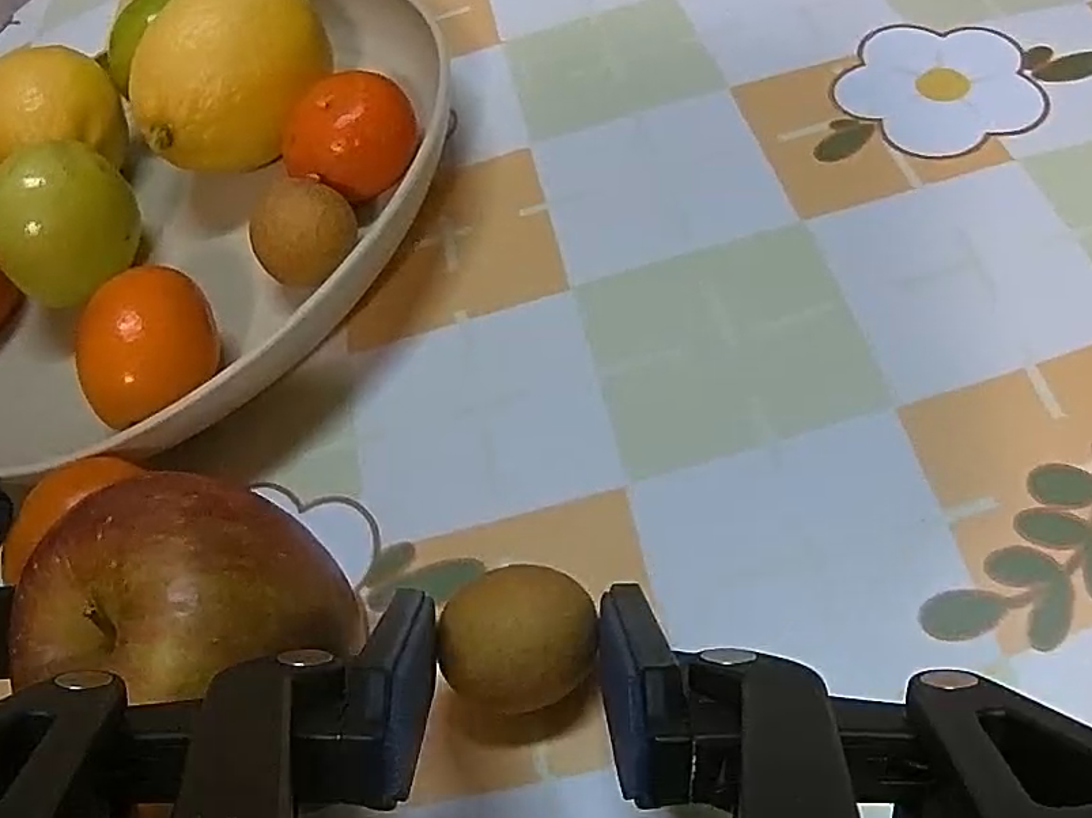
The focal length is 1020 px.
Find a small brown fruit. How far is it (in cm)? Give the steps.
Pixel: (518, 639)
Opposite edges: (518, 564), (518, 718)
Size in pixels = 718 − 564 = 154 px
Real size ≈ 2.4 cm
Depth = focal length × real size ÷ size in pixels = 1020 × 2.4 ÷ 154 = 15.9 cm
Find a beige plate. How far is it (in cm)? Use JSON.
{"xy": [403, 27], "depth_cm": 28.7}
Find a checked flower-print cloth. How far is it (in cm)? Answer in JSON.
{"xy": [971, 311], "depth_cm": 19.7}
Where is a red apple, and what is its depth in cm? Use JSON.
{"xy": [176, 594], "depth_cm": 14.7}
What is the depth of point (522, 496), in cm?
20.5
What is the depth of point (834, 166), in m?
0.233
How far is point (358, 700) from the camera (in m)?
0.106
